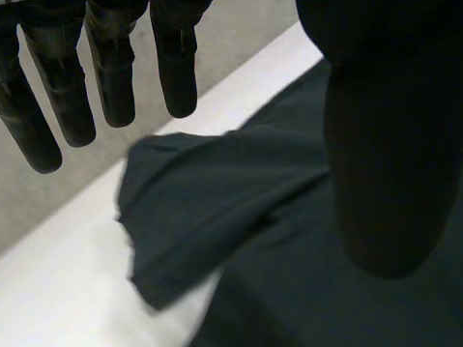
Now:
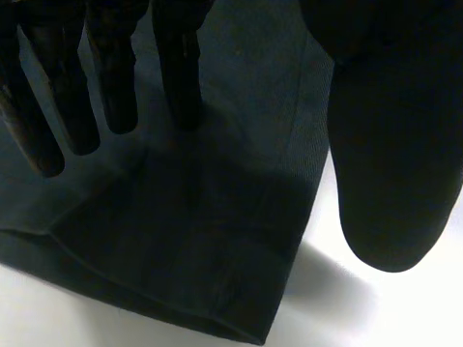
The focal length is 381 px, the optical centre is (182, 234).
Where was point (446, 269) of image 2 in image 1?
out of view
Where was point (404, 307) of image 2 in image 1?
out of view
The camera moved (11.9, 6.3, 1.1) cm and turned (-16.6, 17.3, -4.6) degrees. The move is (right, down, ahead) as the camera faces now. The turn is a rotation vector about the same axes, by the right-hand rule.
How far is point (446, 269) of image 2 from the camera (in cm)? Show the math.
Match in image 1: out of view, so can't triangulate
Estimated depth ≈ 20.4 cm
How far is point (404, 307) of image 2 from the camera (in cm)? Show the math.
Match in image 1: out of view, so can't triangulate
Estimated depth ≈ 19.9 cm
